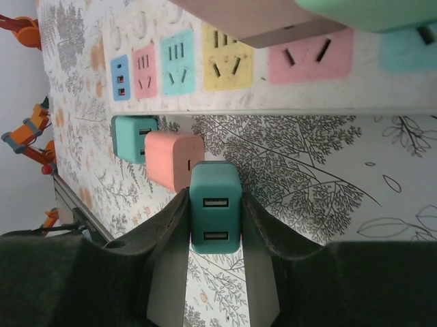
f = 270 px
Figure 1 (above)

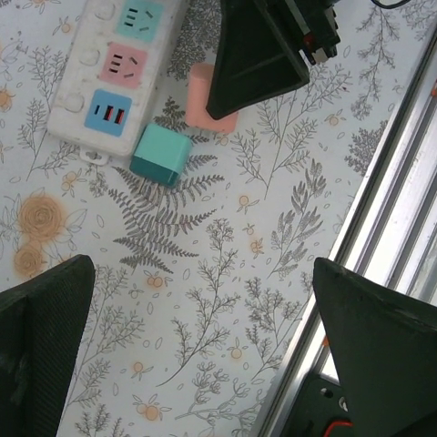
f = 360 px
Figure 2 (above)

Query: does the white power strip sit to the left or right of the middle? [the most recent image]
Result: left
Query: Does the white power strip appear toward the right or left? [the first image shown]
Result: right
